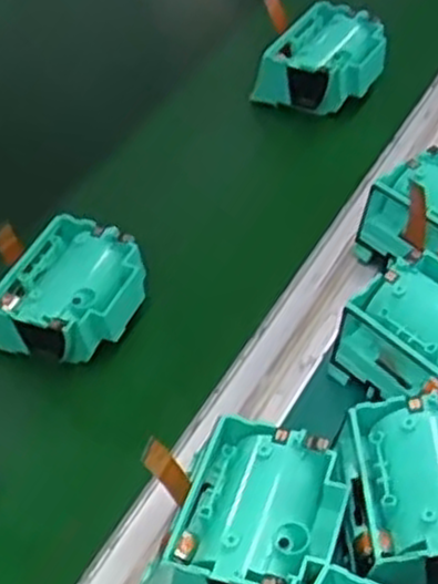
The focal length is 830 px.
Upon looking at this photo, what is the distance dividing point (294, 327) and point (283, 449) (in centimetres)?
10.5

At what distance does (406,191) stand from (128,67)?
1.487 ft

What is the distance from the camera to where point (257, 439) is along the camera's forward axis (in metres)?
0.353

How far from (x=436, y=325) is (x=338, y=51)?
24.7 centimetres

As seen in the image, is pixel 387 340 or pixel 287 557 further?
pixel 387 340

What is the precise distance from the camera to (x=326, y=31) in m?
0.584

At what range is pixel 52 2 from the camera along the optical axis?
788 mm

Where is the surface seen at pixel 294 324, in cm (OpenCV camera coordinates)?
(4.1, 1.8, 44.3)

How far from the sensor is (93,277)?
0.445 m

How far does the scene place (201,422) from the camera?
1.351 ft

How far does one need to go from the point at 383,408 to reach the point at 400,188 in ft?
0.466

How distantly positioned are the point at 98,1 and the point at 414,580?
663 mm

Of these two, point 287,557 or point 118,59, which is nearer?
point 287,557

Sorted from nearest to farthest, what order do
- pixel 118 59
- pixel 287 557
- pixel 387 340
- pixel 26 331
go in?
1. pixel 287 557
2. pixel 387 340
3. pixel 26 331
4. pixel 118 59

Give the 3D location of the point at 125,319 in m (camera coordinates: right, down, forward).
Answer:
(-0.048, 0.015, 0.440)

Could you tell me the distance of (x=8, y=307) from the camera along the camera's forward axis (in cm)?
45.3

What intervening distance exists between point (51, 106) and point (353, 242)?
37.1 centimetres

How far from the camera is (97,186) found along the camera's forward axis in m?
0.737

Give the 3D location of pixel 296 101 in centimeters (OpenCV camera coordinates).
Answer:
(5.3, -12.7, 56.8)

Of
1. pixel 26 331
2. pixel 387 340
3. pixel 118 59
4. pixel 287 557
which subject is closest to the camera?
pixel 287 557

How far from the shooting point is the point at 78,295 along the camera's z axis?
1.440 feet

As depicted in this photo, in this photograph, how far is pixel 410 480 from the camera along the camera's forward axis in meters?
0.328
